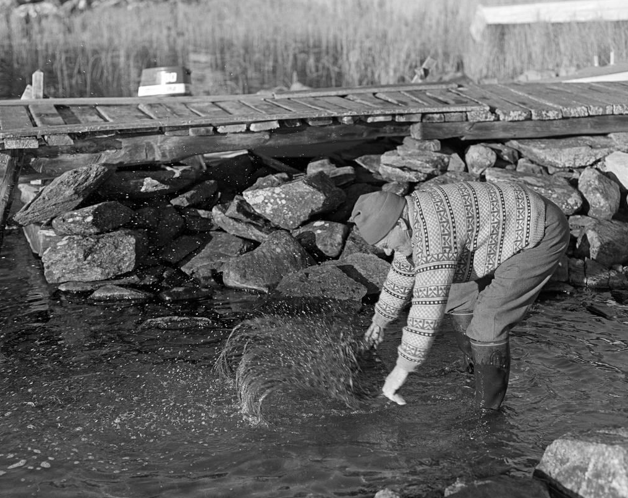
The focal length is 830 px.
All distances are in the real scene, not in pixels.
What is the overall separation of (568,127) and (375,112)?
2106 mm

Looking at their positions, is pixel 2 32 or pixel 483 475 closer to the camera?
pixel 483 475

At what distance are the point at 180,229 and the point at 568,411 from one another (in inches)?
167

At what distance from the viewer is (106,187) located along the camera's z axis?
7.98 m

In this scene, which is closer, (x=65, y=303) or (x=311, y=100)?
(x=65, y=303)

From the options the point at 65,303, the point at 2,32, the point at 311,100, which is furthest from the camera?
the point at 2,32

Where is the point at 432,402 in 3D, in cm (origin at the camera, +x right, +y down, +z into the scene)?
(77, 100, 545)

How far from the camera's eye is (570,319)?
6802 millimetres

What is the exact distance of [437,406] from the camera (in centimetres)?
539

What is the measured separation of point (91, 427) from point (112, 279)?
266 centimetres

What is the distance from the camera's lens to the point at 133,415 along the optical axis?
5.24 metres

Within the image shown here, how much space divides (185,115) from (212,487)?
428cm

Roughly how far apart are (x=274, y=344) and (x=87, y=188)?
100 inches

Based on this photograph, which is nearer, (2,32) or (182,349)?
(182,349)

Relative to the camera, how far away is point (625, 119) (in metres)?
8.77

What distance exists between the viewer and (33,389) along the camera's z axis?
5.58 meters

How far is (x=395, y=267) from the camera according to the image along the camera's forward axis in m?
4.88

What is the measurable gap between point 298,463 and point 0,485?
1616 millimetres

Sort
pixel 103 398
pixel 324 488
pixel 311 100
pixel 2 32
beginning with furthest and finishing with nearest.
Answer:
pixel 2 32, pixel 311 100, pixel 103 398, pixel 324 488

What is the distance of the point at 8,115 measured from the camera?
25.4ft

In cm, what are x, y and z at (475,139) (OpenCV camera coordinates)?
(171, -116, 884)

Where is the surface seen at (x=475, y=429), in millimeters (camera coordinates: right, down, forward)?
(983, 1098, 5084)

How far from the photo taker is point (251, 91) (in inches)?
567
